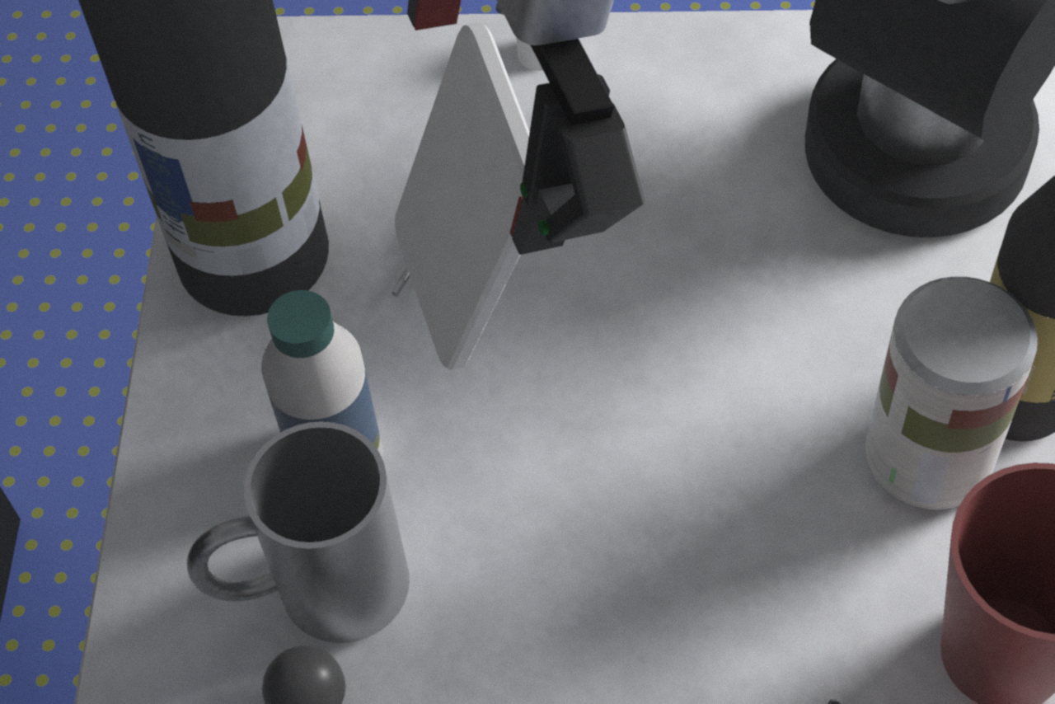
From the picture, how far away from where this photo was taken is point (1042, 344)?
856mm

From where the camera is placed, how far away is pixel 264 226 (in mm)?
936

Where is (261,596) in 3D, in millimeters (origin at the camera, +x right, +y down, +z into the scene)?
(-131, 121, 878)

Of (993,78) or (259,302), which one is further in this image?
(259,302)

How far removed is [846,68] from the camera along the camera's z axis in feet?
3.38

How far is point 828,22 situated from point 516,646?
36.2 cm

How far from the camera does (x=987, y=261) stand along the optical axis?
995 millimetres

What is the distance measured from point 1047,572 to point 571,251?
0.32m

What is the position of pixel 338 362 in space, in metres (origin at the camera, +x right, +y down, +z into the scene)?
(-0.090, 0.005, 0.851)

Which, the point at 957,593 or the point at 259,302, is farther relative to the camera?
the point at 259,302

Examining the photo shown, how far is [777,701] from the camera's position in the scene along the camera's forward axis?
2.828 ft

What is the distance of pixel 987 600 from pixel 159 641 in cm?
41.3

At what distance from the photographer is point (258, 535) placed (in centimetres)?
82.0

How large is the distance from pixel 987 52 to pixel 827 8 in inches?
3.50

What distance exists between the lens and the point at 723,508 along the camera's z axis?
91.9cm

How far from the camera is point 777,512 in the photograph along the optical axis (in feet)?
3.01

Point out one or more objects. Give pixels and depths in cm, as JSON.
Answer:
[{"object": "ball", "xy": [303, 678], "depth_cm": 83.7}, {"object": "bottle", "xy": [316, 368], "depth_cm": 84.4}]

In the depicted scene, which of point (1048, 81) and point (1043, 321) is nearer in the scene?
point (1043, 321)
